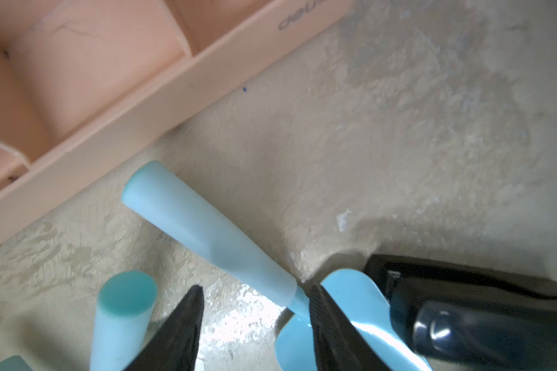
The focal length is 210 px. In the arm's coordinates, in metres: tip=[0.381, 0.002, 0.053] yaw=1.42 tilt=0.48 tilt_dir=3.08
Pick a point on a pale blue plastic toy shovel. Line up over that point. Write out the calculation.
Pale blue plastic toy shovel: pixel (157, 195)
Where the gripper would land: (259, 284)
Offset right in the image ≈ -0.049 m
Offset up in the image ≈ 0.045 m
Image right, in the arm's axes = (cos(yaw), sin(yaw)) = (cos(1.42), sin(1.42)) = (0.150, 0.989)
Image up, in the arm's axes = (-sin(yaw), cos(yaw)) = (-0.989, 0.150)
Move = offset right × image right + offset up × image up = -0.049 × (0.150, 0.989) + 0.045 × (-0.989, 0.150) = (-0.052, -0.042) m
Goal = tip + move = (0.381, 0.002) + (-0.052, -0.042) = (0.329, -0.040) m
Length of the move = √((-0.052)² + (-0.042)²) = 0.067 m
Lined up already (within 0.02 m)? 0.067 ≥ 0.02, so no
